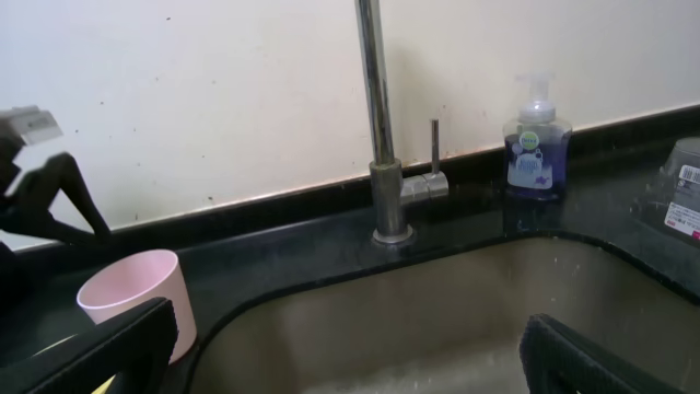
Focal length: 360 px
Query: From the camera's point of view, how much farther is the soap bottle located at (537, 142) than the faucet located at (376, 130)? Answer in a sentence.
Result: In this image, the soap bottle located at (537, 142) is behind the faucet located at (376, 130) by roughly 3.2 inches.
Query: Work out which of the spot at pixel (622, 327) and the spot at pixel (346, 181) is closer to the camera. Answer in a sentence.
Result: In the depth comparison of the spot at pixel (622, 327) and the spot at pixel (346, 181), the closer one is the spot at pixel (622, 327).
Query: Can you measure the soap bottle located at (537, 142) to the faucet located at (376, 130)? Answer in a sentence.
Result: Between the soap bottle located at (537, 142) and the faucet located at (376, 130), the distance is 9.4 inches.
